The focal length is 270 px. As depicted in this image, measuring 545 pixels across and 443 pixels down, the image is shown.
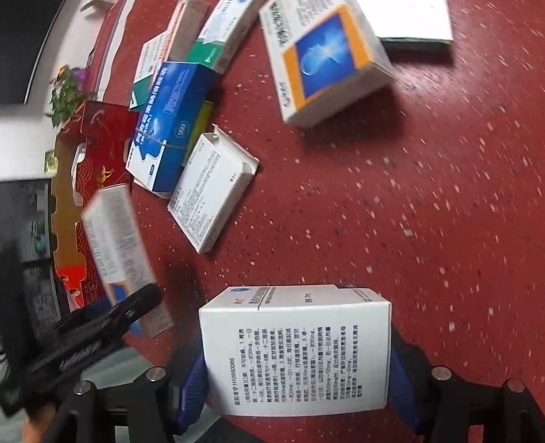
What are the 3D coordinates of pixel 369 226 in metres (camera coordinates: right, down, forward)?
(0.066, 0.003, 0.179)

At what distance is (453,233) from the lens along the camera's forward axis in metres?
0.143

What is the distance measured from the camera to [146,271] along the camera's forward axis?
21.2 centimetres

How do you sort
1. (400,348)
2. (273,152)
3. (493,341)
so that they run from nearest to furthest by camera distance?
(400,348) → (493,341) → (273,152)

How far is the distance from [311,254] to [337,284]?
3.1cm

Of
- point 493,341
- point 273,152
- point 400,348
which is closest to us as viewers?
point 400,348

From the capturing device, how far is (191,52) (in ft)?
0.851

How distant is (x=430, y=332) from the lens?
150 mm

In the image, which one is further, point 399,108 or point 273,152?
point 273,152

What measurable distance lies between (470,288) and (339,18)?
0.185 m

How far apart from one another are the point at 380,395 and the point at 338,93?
154mm

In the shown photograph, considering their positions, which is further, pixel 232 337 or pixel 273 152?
pixel 273 152

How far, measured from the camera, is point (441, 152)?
147 millimetres

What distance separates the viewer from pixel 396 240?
167 mm

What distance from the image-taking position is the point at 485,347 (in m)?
0.123

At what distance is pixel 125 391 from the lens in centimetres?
6.8

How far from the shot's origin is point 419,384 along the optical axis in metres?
0.063

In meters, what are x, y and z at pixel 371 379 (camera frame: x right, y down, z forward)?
(0.034, 0.055, 0.080)

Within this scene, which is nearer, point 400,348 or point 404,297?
point 400,348

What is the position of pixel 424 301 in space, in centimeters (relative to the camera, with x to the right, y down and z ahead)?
(10.0, 5.2, 15.4)

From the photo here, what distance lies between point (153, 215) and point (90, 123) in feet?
0.545

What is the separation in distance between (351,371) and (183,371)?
0.058 m

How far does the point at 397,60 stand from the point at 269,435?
36.5 centimetres
